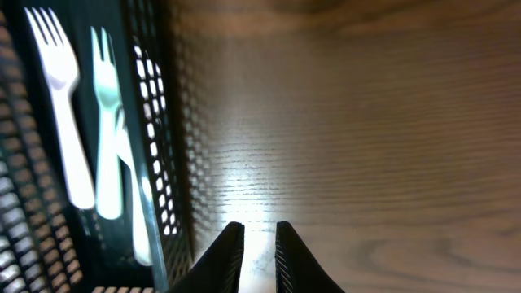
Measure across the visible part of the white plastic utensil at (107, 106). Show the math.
Physical span ≈ 16.2 cm
Edges: (105, 30), (110, 219)
Span in the image = √((110 - 105)² + (219 - 30)²) = 189 px
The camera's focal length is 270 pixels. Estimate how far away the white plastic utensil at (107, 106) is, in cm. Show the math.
Depth = focal length × physical span / span in the image = 270 × 16.2 / 189 = 23.1 cm
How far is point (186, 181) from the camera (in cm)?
23.4
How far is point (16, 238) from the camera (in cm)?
18.8
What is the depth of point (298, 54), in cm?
19.6
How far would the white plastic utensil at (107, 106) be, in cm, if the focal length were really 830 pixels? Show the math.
Depth = focal length × physical span / span in the image = 830 × 16.2 / 189 = 71.1 cm
